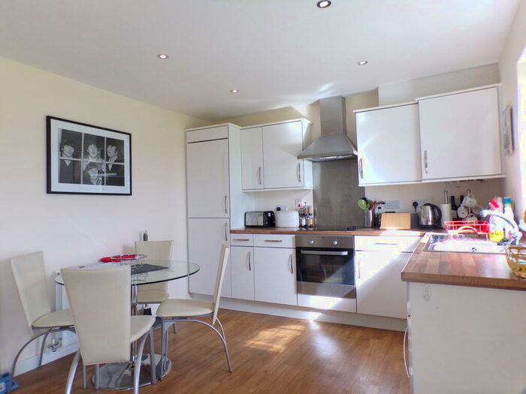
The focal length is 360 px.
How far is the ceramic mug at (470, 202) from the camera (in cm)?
337.7
